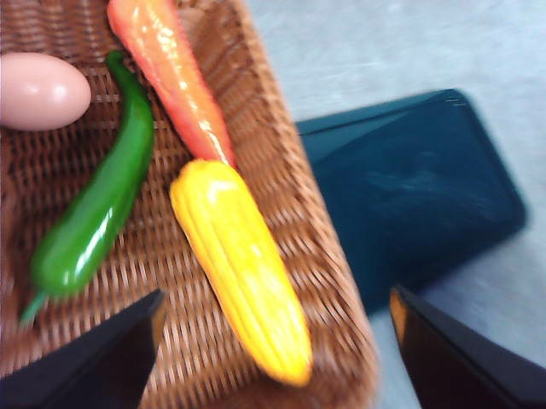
Query: one word, left or right: which side of the egg is the corn on in the picture? Return JSON.
Result: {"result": "right"}
Query: Keeping the egg where it is, which way must the basket at pixel (x=203, y=370) be moved to reach it, right or left? Return JSON.
Result: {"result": "left"}
Query: Going by the photo, to move the corn to where the green pepper is, would you go right or left? Return JSON.
Result: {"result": "left"}
Query: Image-space vertical direction needed to move the egg onto the basket at pixel (x=203, y=370): up or down? Return JSON.
Result: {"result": "down"}
Query: Which vertical direction in the image is the green pepper from the basket at pixel (x=203, y=370)? Answer up or down. Return JSON.
Result: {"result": "up"}
